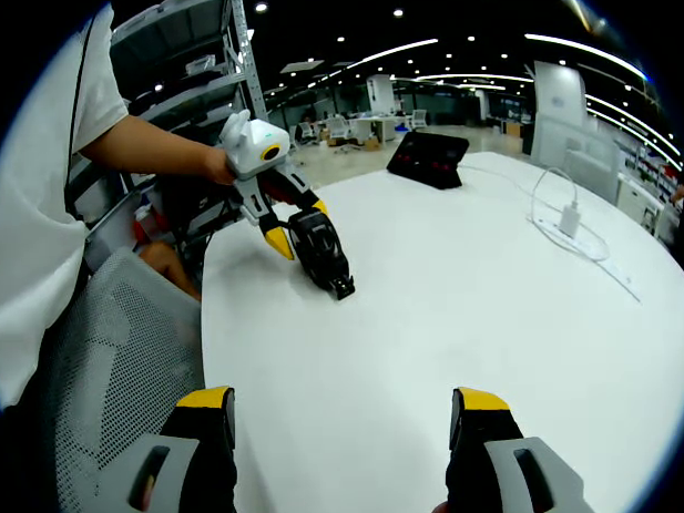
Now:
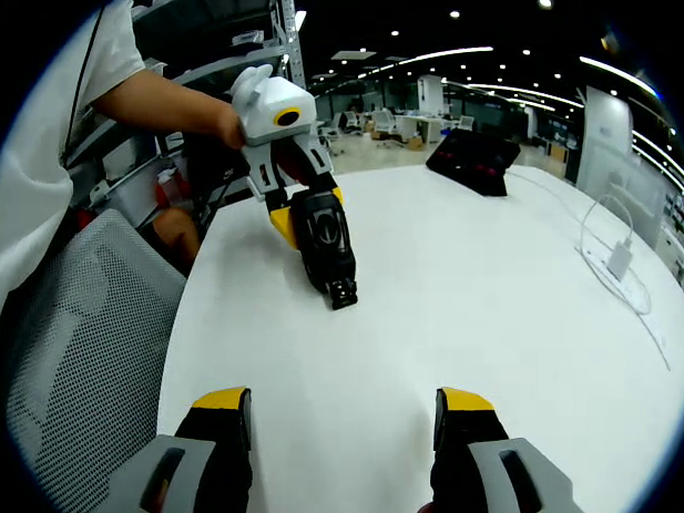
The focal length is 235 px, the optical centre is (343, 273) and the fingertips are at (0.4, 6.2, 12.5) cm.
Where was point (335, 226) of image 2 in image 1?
[330, 237]
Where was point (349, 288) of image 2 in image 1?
[347, 281]
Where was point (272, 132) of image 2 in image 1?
[259, 166]
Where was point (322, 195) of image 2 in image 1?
[315, 214]
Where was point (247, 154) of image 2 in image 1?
[239, 187]
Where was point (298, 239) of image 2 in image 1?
[298, 251]
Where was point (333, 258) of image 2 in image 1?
[330, 261]
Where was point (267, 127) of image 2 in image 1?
[256, 163]
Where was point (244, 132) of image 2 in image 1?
[235, 169]
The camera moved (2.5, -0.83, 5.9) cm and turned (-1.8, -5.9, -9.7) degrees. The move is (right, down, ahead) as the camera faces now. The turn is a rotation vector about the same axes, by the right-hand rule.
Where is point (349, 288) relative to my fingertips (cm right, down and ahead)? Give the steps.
In image 1: (347, 281)
Lens distortion: small
Corrected for the turn = (347, 281) rotated by (1.8, 5.9, 9.7) degrees = (370, 276)
Disparity in x = 370 - 349 = 21 px
Pixels from centre = 370 - 343 = 27 px
Depth = (focal length * move right - pixels from centre * move ahead) / disparity = (235 * 2.5 - 27 * 5.9) / 21 = (587.5 - 159.3) / 21 = 428.2 / 21 = 20.4 cm
Right of the camera = (x - centre x) * depth / focal length = (349 - 343) * 20.4 / 235 = 0.5 cm
Down from the camera = (y - centre y) * depth / focal length = (288 - 273) * 20.4 / 235 = 1.3 cm
Offset = (right, down, depth) - fingertips = (0.5, 1.3, 20.4) - (0.4, 6.2, 12.5) = (0.1, -4.9, 7.9) cm
Between the fingers? no
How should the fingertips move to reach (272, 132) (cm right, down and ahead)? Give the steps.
In image 1: (259, 166)
Lens distortion: too large to triangulate
Depth ~ 19.9 cm
Right of the camera ~ -7.2 cm
Down from the camera ~ -14.3 cm
Offset = (right, down, depth) - fingertips = (-7.2, -14.3, 19.9) - (0.4, 6.2, 12.5) = (-7.6, -20.5, 7.4) cm
Between the fingers? no
